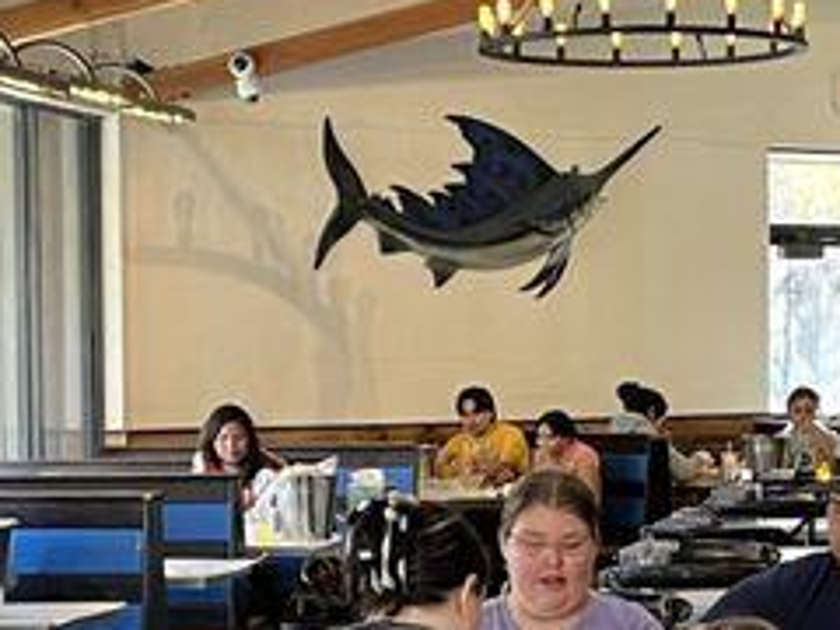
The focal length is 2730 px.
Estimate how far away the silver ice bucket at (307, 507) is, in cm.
1030.5
